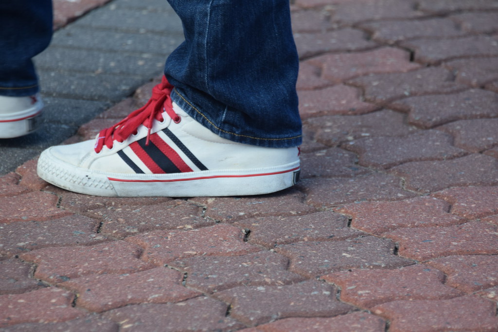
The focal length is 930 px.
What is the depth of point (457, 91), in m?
1.391
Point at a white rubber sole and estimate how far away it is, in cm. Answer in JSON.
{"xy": [168, 182], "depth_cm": 107.9}
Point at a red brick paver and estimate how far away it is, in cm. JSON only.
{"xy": [129, 289], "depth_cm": 90.5}
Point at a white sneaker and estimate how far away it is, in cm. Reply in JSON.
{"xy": [167, 159], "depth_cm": 107.4}
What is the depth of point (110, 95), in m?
1.385
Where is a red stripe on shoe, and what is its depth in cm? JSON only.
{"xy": [203, 177], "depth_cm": 107.8}
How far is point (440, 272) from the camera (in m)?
0.943
